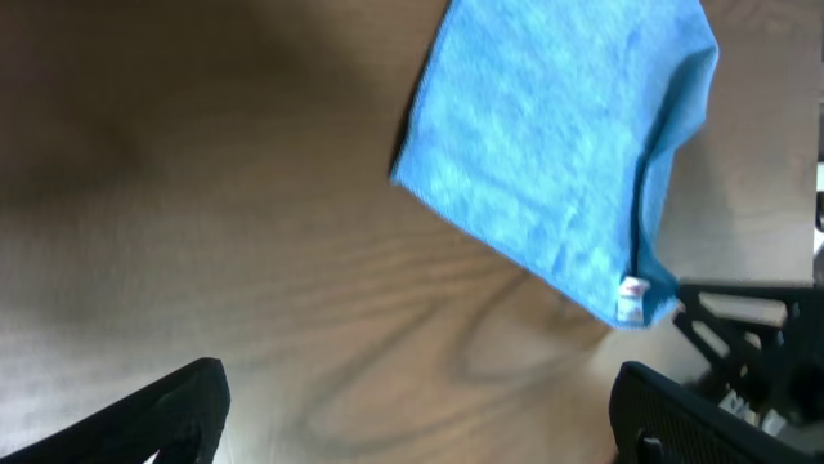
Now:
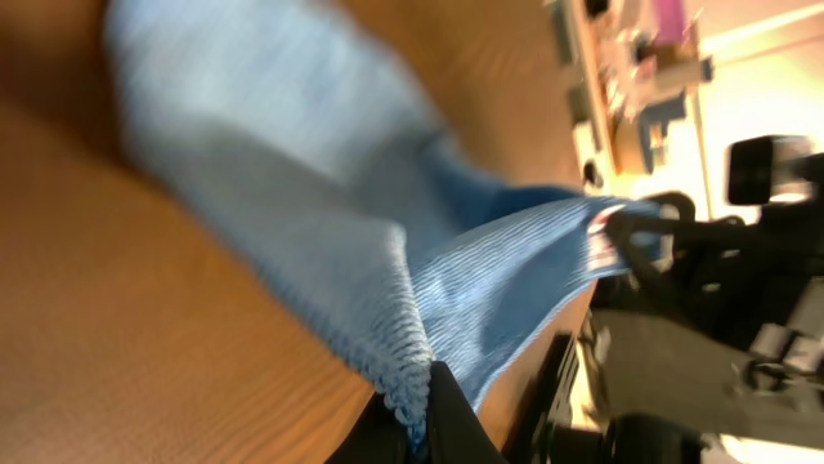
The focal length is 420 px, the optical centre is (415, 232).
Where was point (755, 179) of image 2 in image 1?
out of view
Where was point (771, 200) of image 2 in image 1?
out of view
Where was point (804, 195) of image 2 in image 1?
out of view
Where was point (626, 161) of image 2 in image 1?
out of view
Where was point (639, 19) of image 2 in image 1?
out of view
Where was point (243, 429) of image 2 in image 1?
[408, 235]
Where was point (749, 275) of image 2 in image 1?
out of view
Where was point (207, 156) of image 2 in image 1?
out of view
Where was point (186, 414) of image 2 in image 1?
[368, 189]
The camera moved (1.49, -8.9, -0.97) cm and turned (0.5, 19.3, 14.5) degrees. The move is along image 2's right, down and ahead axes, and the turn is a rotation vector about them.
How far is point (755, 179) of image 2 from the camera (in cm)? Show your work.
Same point in image 1: out of view, so can't triangulate
Depth ≈ 24.5 cm
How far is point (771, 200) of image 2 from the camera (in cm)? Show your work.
Same point in image 1: out of view, so can't triangulate
Depth ≈ 23.6 cm
